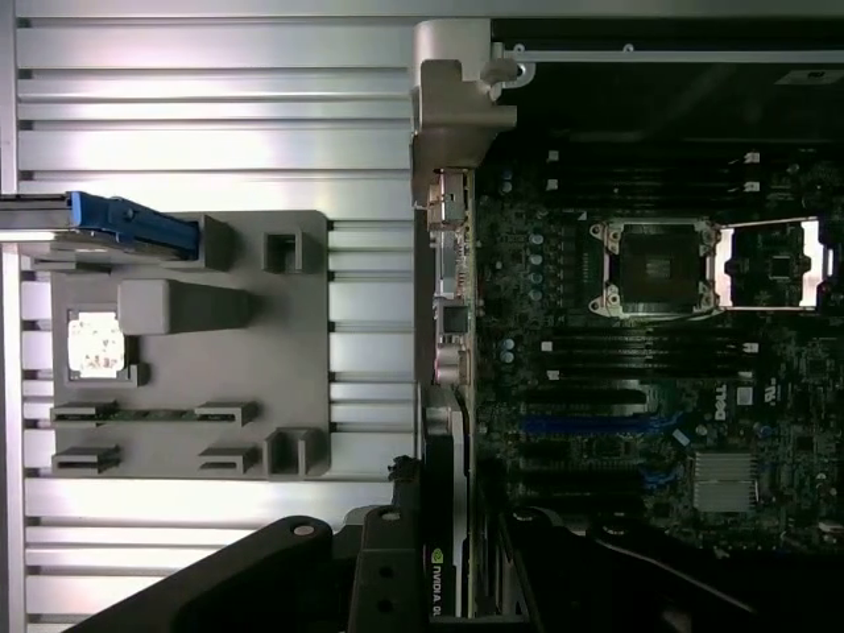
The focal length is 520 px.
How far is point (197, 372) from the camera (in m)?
0.409
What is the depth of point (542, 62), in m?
0.237
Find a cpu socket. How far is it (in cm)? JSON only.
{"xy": [657, 260], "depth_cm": 38.3}
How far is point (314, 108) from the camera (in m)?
0.406
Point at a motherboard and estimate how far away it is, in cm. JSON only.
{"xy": [661, 290], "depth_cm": 38.4}
